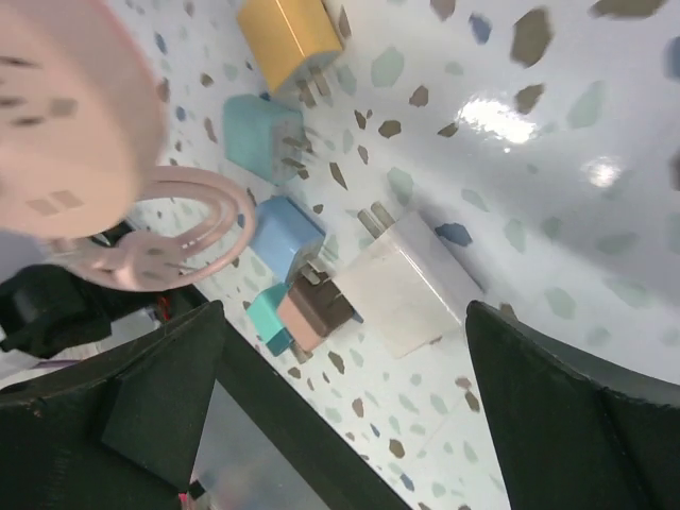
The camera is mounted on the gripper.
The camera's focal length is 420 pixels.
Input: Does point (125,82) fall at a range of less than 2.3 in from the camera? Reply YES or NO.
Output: NO.
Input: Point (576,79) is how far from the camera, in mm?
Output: Depth: 147 mm.
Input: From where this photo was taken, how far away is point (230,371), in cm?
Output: The camera is 45.9 cm from point (230,371).
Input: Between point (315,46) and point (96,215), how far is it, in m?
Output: ~0.120 m
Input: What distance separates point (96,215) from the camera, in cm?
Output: Around 14.5 cm.
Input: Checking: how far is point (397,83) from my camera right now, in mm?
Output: Approximately 194 mm.
